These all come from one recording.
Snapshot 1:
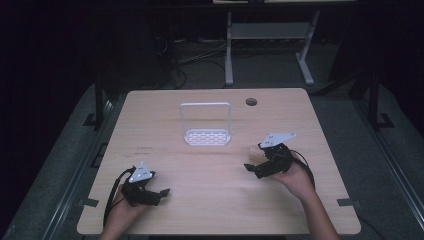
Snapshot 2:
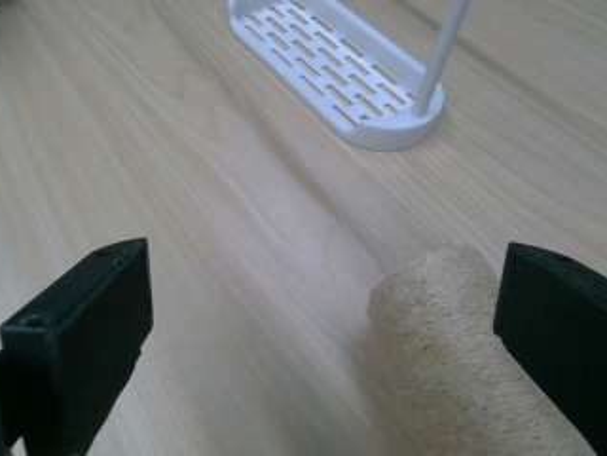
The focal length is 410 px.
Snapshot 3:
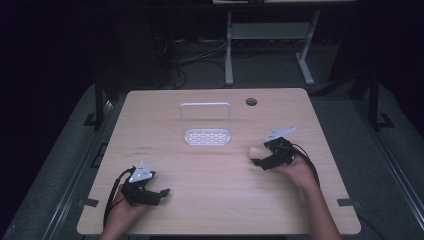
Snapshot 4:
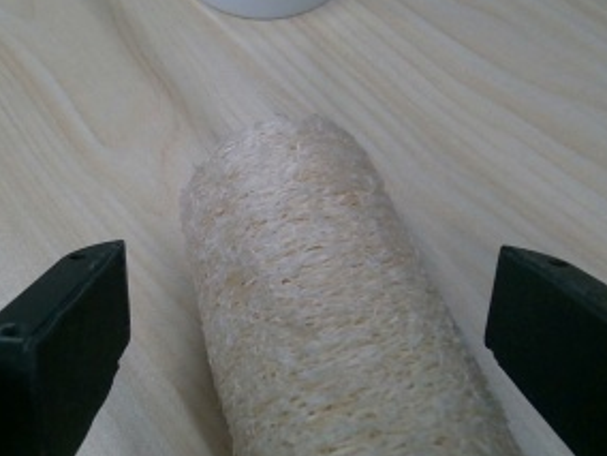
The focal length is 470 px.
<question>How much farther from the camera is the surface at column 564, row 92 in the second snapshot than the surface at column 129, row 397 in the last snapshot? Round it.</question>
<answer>15 centimeters</answer>
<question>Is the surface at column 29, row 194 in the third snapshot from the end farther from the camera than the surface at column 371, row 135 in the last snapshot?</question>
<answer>yep</answer>
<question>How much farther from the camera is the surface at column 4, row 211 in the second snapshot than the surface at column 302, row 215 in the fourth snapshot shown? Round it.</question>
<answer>11 centimeters</answer>
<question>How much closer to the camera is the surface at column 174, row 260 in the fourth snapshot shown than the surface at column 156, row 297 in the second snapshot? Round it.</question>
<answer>4 centimeters</answer>
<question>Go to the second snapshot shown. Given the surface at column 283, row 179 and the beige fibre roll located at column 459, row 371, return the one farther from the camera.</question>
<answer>the surface at column 283, row 179</answer>
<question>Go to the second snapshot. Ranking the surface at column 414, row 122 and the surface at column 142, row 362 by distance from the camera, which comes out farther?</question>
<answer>the surface at column 414, row 122</answer>
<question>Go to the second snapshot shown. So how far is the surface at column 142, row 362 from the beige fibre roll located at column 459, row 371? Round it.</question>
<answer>around 11 centimeters</answer>
